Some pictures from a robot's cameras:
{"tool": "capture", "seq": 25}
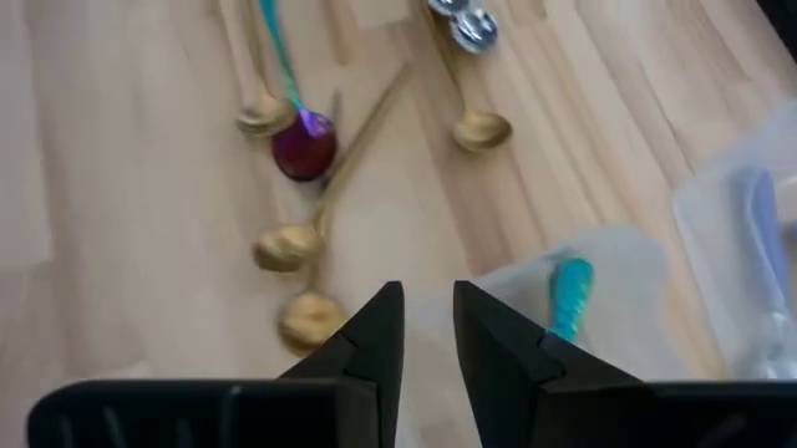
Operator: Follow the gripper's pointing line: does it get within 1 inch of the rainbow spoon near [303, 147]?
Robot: no
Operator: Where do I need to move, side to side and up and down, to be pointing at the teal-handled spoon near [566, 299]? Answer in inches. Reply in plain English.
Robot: I'd say 3.0 inches right and 2.0 inches down.
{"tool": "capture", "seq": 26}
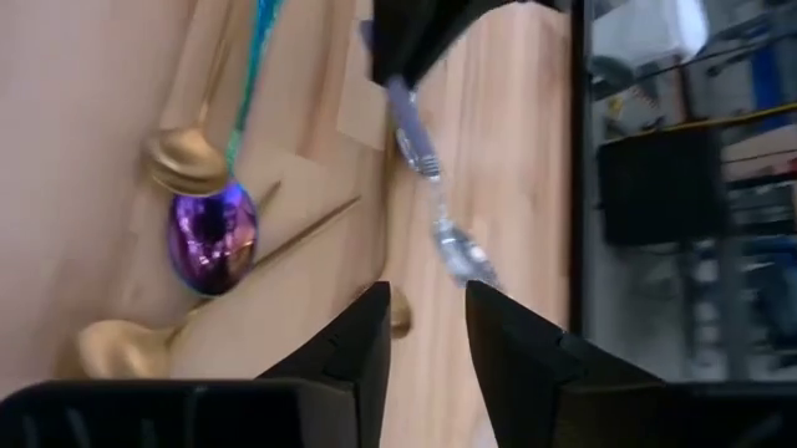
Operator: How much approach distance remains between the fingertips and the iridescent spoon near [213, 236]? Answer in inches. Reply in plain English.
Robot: 2.8 inches ahead.
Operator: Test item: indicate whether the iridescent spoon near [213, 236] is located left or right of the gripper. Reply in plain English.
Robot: Left for the iridescent spoon near [213, 236].
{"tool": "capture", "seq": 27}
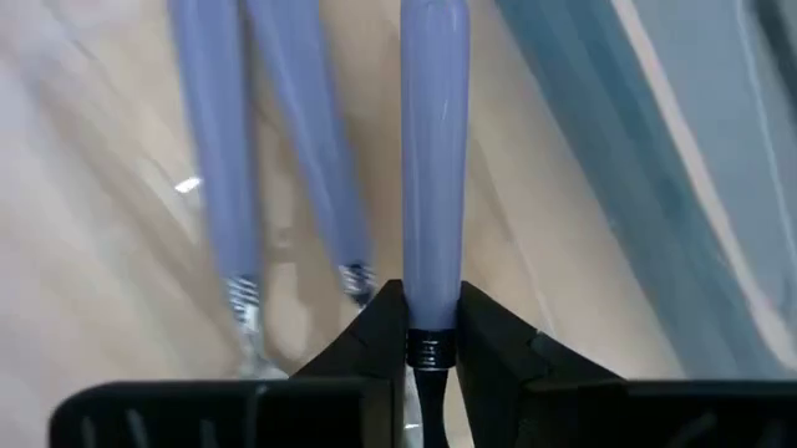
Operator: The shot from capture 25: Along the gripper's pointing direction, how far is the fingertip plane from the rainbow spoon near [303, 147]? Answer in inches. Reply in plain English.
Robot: 6.1 inches forward.
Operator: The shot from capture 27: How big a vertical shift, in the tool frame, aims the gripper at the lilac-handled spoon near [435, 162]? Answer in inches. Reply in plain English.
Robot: Go 1.5 inches up.
